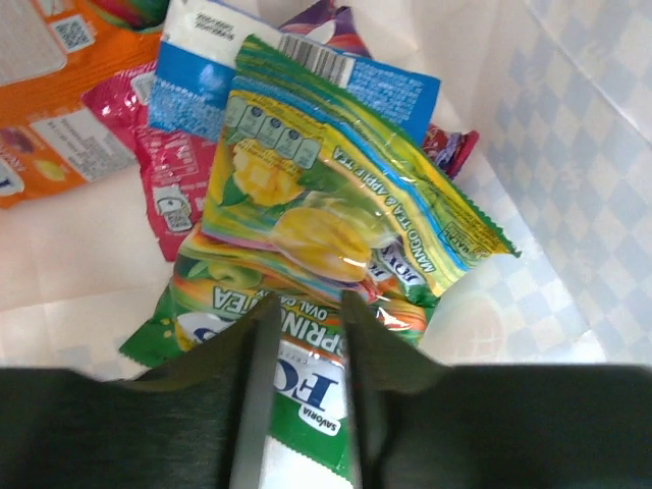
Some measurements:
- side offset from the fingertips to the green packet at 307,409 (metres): 0.005 to the left
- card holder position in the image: card holder not visible
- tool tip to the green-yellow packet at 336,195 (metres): 0.049
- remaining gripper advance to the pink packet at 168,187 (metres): 0.073
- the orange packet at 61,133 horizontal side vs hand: left
